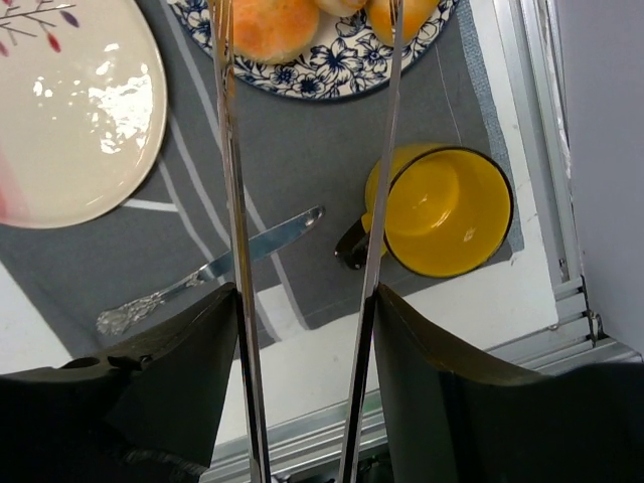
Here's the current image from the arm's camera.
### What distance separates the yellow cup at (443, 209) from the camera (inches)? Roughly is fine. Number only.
13

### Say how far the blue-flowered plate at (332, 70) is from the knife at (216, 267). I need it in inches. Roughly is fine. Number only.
7

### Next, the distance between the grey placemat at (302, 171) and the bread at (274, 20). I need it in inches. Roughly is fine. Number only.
4

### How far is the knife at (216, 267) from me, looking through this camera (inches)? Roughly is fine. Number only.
13

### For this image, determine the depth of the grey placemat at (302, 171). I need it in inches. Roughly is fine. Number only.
13

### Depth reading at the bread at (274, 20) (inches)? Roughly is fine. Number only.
10

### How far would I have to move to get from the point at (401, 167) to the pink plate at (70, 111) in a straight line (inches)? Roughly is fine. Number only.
10

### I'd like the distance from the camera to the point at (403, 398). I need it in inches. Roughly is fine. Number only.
4

